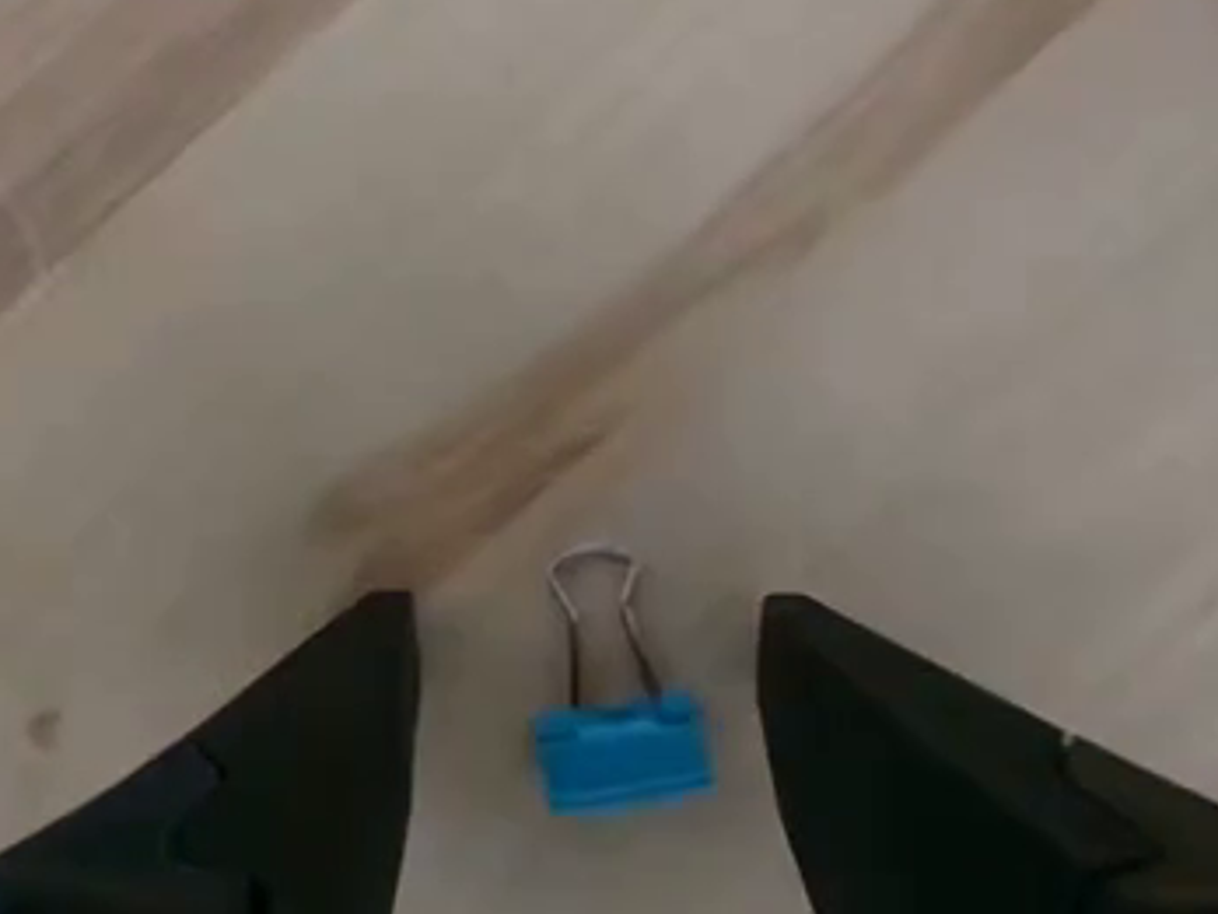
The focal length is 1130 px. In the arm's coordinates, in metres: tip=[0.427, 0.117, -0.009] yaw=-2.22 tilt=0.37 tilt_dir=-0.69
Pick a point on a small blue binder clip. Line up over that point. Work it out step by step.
Small blue binder clip: at (624, 758)
Where the gripper would land: (578, 634)
Error right in the image: about 0.003 m
Error up in the image: about -0.011 m
Image right, in the arm's axes = (cos(yaw), sin(yaw)) = (cos(-2.22), sin(-2.22)) = (-0.605, -0.797)
Image up, in the arm's axes = (-sin(yaw), cos(yaw)) = (0.797, -0.605)
Move = error right * image right + error up * image up = 0.003 * (-0.605, -0.797) + (-0.011) * (0.797, -0.605) = (-0.011, 0.004) m
Goal = tip + move = (0.427, 0.117) + (-0.011, 0.004) = (0.416, 0.121) m
Distance to move = sqrt((-0.011)^2 + 0.004^2) = 0.012 m
Lined up before moving (within 0.02 m)? 0.012 < 0.02, so yes
